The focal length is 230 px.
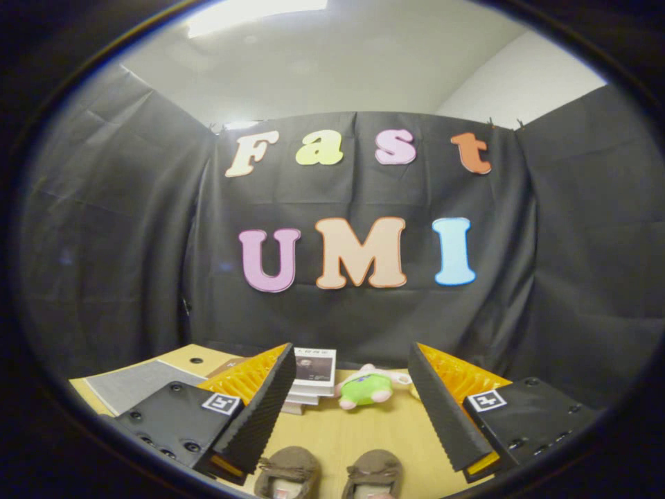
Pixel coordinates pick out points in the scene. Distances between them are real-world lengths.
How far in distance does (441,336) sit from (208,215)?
132.0 cm

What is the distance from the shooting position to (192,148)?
42.23 inches

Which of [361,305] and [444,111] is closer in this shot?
[361,305]

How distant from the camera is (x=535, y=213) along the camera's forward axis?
29.90 inches

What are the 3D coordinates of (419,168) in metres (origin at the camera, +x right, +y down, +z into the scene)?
(0.404, -0.450, 0.970)

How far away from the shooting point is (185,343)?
3.100 feet

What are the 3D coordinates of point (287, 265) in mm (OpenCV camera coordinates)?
(-201, 77, 989)

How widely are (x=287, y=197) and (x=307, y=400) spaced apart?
95.1cm

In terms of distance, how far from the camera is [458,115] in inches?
45.25

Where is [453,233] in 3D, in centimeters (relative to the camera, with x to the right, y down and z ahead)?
(51.8, -8.2, 88.2)

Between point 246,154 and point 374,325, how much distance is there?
48.69 inches

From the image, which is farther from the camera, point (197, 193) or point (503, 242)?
point (197, 193)

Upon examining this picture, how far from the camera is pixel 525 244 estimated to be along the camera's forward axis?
0.769m

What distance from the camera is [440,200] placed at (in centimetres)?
92.3

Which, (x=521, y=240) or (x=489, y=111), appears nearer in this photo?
(x=521, y=240)

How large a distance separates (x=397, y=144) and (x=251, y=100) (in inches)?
44.85

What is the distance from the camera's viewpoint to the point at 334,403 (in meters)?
0.481

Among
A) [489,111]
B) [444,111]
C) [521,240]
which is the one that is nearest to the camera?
[521,240]

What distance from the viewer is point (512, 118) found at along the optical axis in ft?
2.556

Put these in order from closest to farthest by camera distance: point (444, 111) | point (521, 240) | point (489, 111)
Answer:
point (521, 240) → point (489, 111) → point (444, 111)

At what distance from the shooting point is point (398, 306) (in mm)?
870

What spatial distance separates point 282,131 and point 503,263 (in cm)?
141.2

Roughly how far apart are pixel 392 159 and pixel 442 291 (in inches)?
29.16
